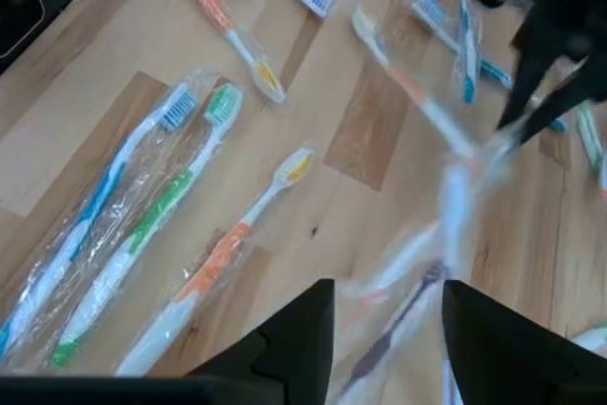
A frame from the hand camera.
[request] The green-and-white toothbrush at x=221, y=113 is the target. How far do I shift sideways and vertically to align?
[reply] 93 mm to the left; 34 mm up.
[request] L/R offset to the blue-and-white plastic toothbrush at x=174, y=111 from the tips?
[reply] 119 mm to the left.
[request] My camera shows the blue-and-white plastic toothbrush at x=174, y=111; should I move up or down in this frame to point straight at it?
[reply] Up.
